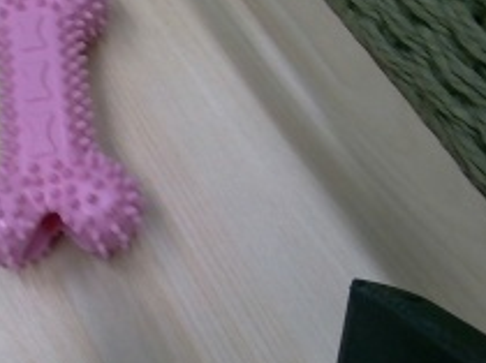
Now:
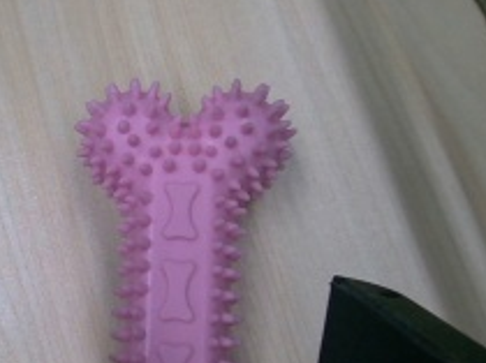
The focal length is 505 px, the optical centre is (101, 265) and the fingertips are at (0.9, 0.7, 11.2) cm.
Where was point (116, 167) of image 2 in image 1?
out of view
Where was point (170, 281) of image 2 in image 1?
[29, 76]
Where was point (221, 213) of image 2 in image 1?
[62, 31]
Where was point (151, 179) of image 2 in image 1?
[8, 19]
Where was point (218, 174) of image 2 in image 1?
[55, 5]
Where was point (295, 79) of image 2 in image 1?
out of view
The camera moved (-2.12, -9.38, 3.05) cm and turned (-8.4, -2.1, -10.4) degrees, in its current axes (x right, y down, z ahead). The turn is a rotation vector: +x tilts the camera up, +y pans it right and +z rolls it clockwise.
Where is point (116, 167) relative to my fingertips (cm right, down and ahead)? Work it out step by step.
Match in image 1: out of view, so can't triangulate
Depth ≈ 13.6 cm
Right of the camera = (x − centre x) × depth ÷ focal length = (116 − 101) × 13.6 ÷ 505 = 0.4 cm
Down from the camera = (y − centre y) × depth ÷ focal length = (167 − 265) × 13.6 ÷ 505 = -2.6 cm
Offset = (right, down, depth) − fingertips = (0.4, -2.6, 13.6) − (0.9, 0.7, 11.2) = (-0.5, -3.3, 2.4) cm
Between the fingers? no
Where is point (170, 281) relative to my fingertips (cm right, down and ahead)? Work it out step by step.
Match in image 1: (29, 76)
Lens distortion: small
Without the rotation = (29, 76) rotated by (8.4, 2.1, 10.4) degrees = (88, -22)
Parallax in y = -22 − 281 = -303 px
Pixels from centre = -22 − 265 = -287 px
Depth = (focal length × move down − pixels from centre × move ahead) ÷ parallax = (505 × (-9.38) − (-287) × 3.05) ÷ (-303) = (-4736.9 − (-875.35)) ÷ (-303) = -3861.55 ÷ (-303) = 12.7 cm
Right of the camera = (x − centre x) × depth ÷ focal length = (170 − 101) × 12.7 ÷ 505 = 1.7 cm
Down from the camera = (y − centre y) × depth ÷ focal length = (281 − 265) × 12.7 ÷ 505 = 0.4 cm
Offset = (right, down, depth) − fingertips = (1.7, 0.4, 12.7) − (0.9, 0.7, 11.2) = (0.8, -0.3, 1.5) cm
Between the fingers? maybe
